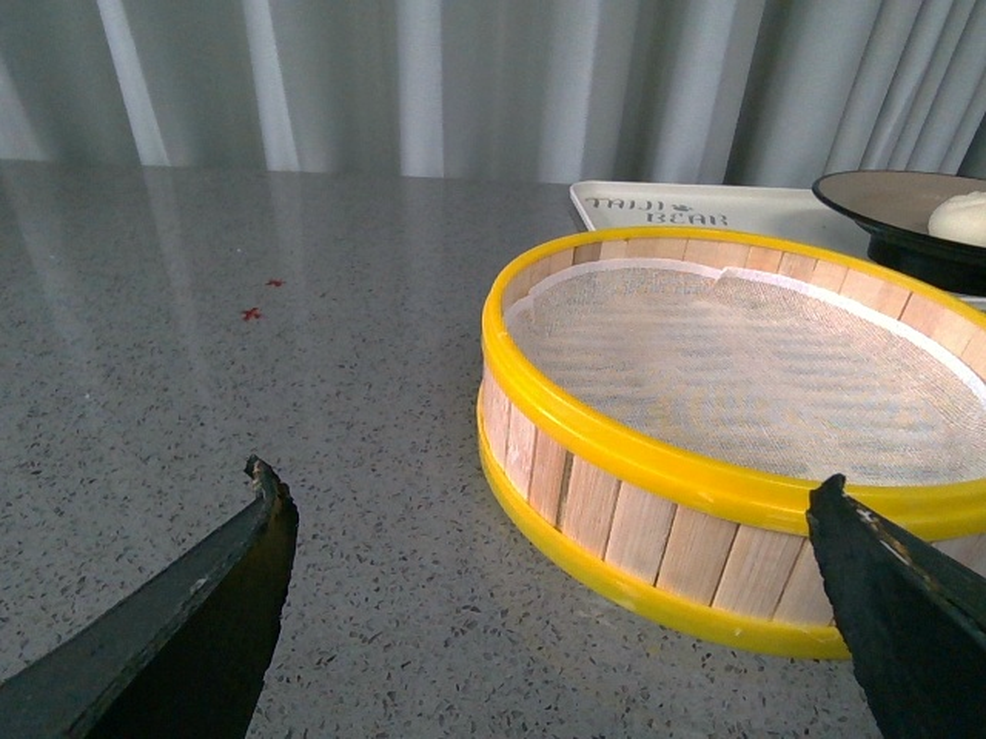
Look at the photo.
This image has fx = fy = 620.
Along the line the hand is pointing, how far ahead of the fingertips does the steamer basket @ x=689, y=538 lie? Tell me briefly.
The steamer basket @ x=689, y=538 is 5.8 cm ahead.
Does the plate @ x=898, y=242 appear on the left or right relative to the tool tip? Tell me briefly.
Going by the photo, right.
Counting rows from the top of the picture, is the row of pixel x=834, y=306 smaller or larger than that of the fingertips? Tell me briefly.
The row number is smaller for pixel x=834, y=306.
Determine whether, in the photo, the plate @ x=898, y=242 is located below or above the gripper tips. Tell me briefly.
The plate @ x=898, y=242 appears above the gripper tips in the photo.
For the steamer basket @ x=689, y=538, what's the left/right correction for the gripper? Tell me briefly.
Looks like 5.0 cm right.
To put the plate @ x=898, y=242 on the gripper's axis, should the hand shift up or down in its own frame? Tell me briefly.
You'd move down.
